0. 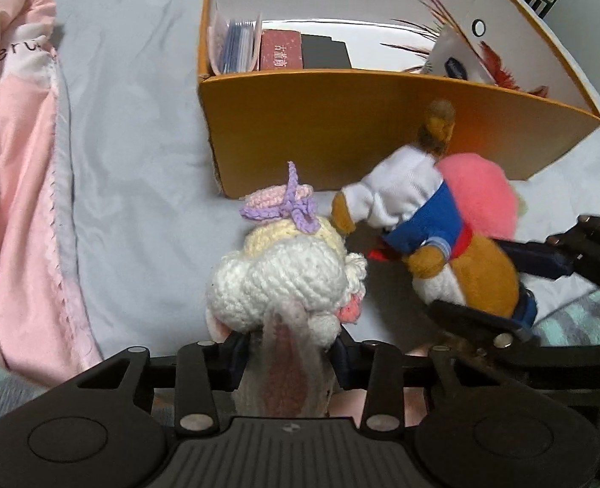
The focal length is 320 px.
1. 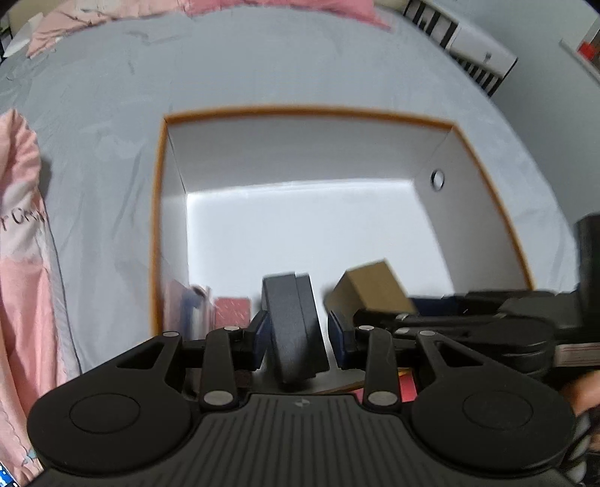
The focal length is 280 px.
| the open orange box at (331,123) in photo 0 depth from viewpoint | 15.1 cm |
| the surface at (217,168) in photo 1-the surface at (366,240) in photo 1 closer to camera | the surface at (217,168) in photo 1 |
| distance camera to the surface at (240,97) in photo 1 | 37.1 cm |
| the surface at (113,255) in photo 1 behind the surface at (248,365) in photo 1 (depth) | 13.8 cm |
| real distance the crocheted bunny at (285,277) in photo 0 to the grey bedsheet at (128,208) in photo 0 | 14.9 cm |
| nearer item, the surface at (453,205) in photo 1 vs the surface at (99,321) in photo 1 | the surface at (99,321) in photo 1 |
